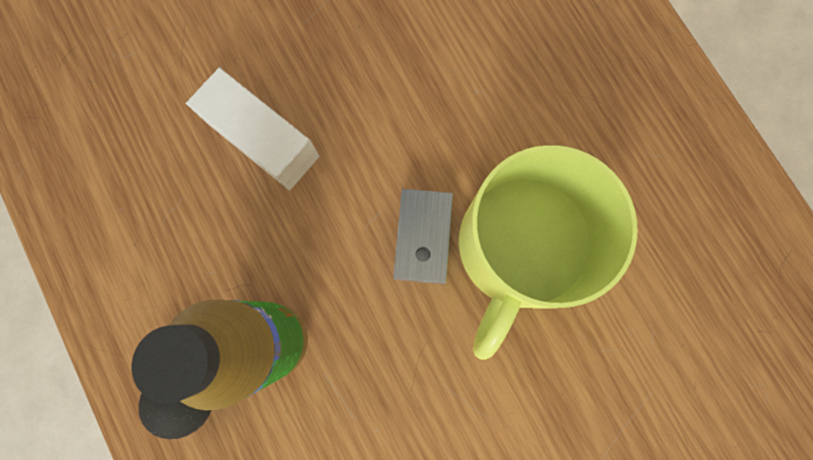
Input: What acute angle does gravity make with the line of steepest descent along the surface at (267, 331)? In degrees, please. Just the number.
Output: 1
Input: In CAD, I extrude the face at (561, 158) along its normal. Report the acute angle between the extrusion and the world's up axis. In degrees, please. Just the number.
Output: 90
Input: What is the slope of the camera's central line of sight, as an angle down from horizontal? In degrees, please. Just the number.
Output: 81
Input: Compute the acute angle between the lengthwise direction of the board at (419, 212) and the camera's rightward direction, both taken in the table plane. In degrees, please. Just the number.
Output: 85
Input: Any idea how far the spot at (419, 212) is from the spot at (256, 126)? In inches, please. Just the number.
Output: 5
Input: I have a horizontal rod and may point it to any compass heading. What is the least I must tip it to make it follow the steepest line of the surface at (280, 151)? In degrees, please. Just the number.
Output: 0
